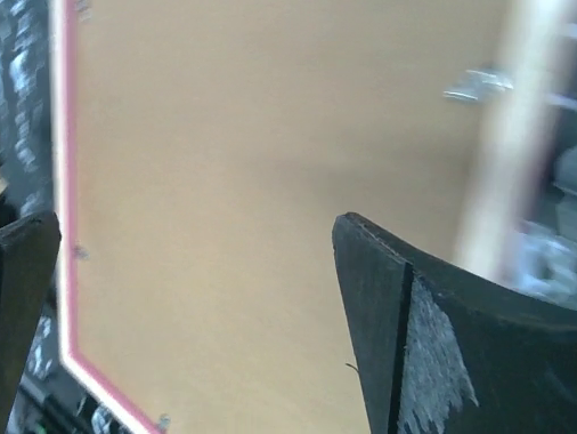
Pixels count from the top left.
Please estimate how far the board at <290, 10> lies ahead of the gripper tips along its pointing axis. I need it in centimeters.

~14.1 cm

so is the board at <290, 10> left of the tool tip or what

no

